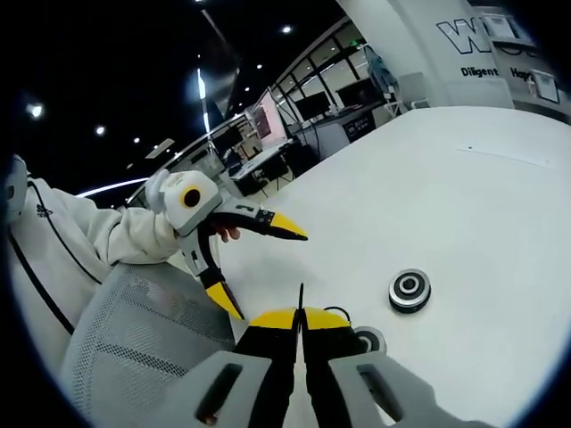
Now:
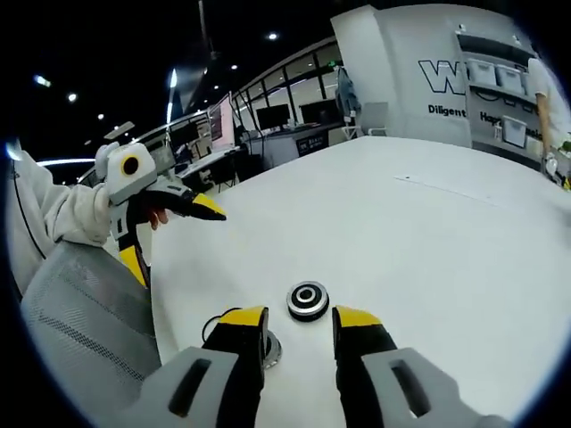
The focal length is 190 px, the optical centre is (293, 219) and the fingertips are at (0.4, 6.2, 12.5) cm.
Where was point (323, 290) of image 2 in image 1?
[425, 278]
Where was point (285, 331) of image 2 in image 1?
[387, 326]
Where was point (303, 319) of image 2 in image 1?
[407, 311]
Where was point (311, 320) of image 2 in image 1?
[413, 312]
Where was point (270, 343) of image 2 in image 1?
[366, 341]
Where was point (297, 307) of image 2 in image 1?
[400, 298]
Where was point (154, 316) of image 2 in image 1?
[233, 325]
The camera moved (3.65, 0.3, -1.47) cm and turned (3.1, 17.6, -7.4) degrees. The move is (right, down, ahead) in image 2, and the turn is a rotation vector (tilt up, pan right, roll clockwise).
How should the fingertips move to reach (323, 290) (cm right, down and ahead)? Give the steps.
Match in image 1: (425, 278)
Lens distortion: too large to triangulate
Depth by eye ≈ 18.4 cm
Right of the camera ≈ 3.1 cm
Down from the camera ≈ 7.3 cm
From the fingertips = (right, down, depth) - fingertips = (3.1, 7.3, 18.4) - (0.4, 6.2, 12.5) = (2.7, 1.1, 5.9) cm
Would closing now pinch that exact spot? no
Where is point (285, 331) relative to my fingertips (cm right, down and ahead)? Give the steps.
Match in image 1: (387, 326)
Lens distortion: too large to triangulate
Depth by eye ≈ 16.8 cm
Right of the camera ≈ -0.8 cm
Down from the camera ≈ 11.3 cm
From the fingertips = (right, down, depth) - fingertips = (-0.8, 11.3, 16.8) - (0.4, 6.2, 12.5) = (-1.2, 5.1, 4.3) cm
Would closing now pinch that exact spot? no
